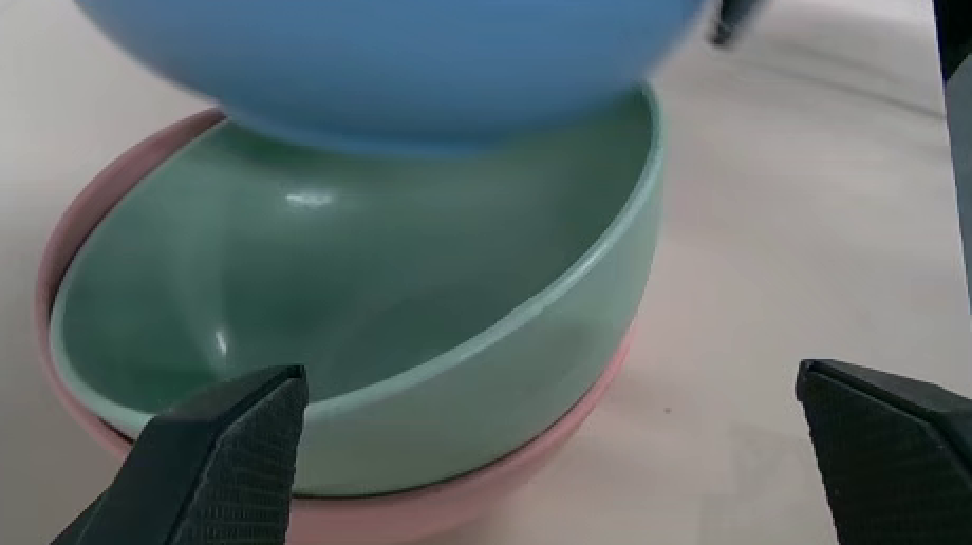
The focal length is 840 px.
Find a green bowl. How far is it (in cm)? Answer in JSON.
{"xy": [360, 315], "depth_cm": 23.1}
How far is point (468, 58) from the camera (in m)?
0.136
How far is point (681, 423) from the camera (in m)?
0.221
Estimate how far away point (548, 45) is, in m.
0.138
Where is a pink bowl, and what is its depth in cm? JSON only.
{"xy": [417, 516], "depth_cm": 15.6}
